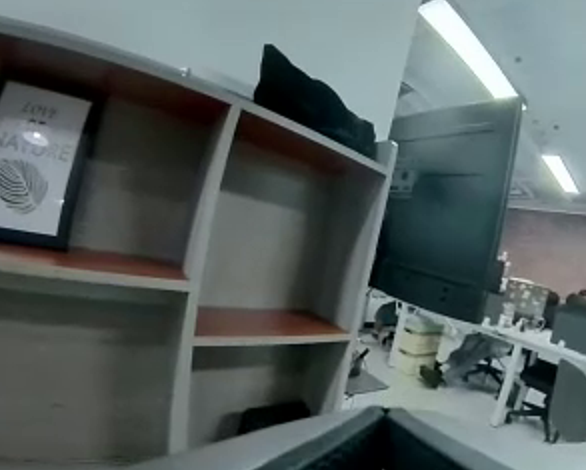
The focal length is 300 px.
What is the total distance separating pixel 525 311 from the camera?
6.127ft

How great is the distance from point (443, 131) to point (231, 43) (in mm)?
763

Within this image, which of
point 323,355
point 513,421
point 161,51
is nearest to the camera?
point 161,51

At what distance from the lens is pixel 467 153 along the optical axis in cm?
82.3

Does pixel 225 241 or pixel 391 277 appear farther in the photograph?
pixel 391 277

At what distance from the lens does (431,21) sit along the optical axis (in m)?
1.373

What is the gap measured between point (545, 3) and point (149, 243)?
92.13 inches

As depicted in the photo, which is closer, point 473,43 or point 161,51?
point 161,51

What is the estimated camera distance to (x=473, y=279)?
741mm

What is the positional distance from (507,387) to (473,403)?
498mm

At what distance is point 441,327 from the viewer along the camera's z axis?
2.713 metres

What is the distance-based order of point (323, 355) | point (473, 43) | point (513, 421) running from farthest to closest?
point (513, 421) > point (473, 43) > point (323, 355)

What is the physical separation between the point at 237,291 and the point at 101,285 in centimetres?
20.6

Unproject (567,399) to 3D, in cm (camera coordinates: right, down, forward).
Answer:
(130.2, 81.4, 95.0)

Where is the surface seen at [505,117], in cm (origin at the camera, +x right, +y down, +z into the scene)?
(60.4, -37.4, 72.8)

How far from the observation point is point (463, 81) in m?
2.293

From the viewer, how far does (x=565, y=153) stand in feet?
8.621

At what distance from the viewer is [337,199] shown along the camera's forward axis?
56.8 cm

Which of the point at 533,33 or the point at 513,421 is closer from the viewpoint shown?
the point at 533,33

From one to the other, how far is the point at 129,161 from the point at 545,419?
2.950 m

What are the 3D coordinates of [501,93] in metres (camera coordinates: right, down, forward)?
(1.381, -1.052, 1.695)

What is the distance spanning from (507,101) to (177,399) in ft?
3.504

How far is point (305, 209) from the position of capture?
0.557 metres
